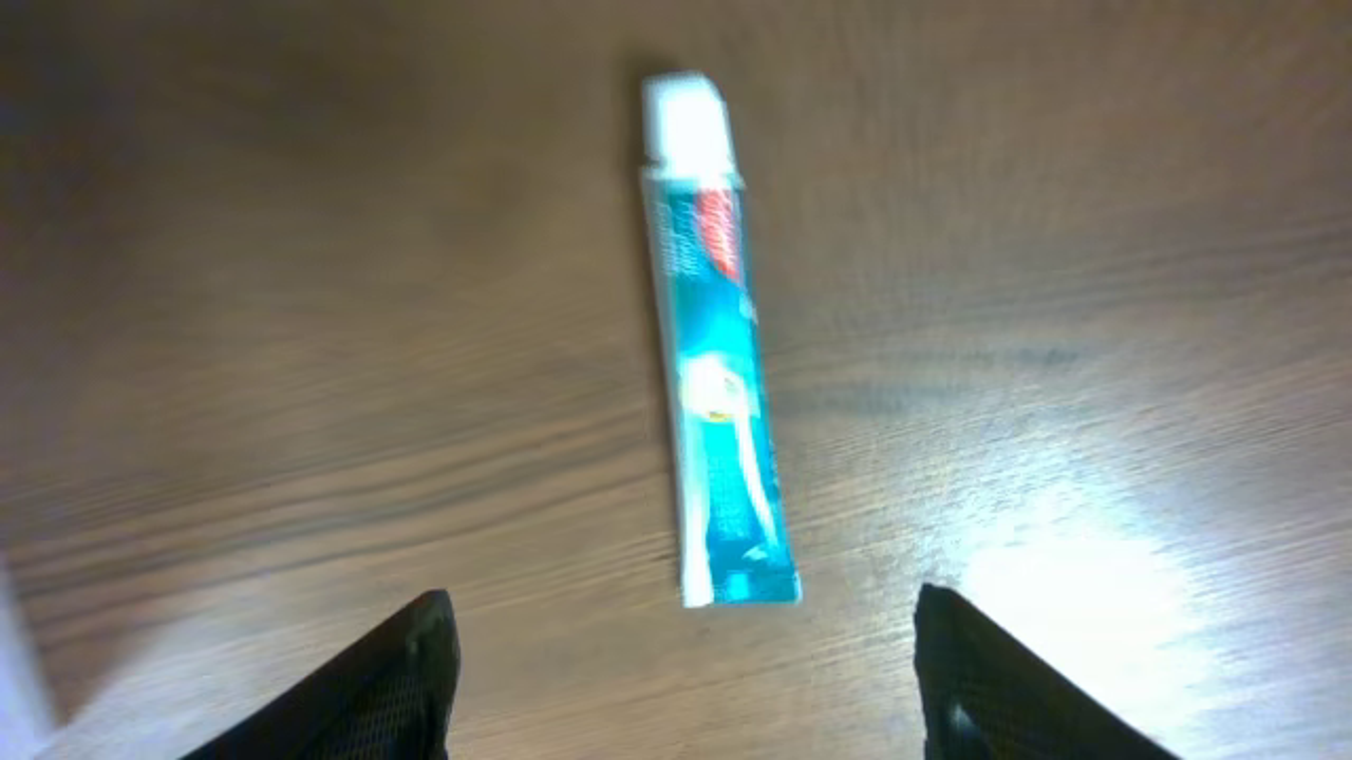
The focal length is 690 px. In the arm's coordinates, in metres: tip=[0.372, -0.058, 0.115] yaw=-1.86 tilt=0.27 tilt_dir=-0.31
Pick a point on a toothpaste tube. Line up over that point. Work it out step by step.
Toothpaste tube: at (740, 571)
Going straight down, the gripper lands at: (669, 437)
Error right in the picture ~ 0.022 m
Error up in the picture ~ -0.043 m
Picture right, in the arm's axes = (cos(yaw), sin(yaw)) = (cos(-1.86), sin(-1.86)) = (-0.285, -0.958)
Picture up, in the arm's axes = (-sin(yaw), cos(yaw)) = (0.958, -0.285)
Move = error right * picture right + error up * picture up = 0.022 * (-0.285, -0.958) + (-0.043) * (0.958, -0.285) = (-0.047, -0.009) m
Goal = tip + move = (0.372, -0.058) + (-0.047, -0.009) = (0.325, -0.067) m
Length of the move = sqrt((-0.047)**2 + (-0.009)**2) = 0.048 m
Lined up before moving (within 0.02 m)? 0.048 >= 0.02, so no
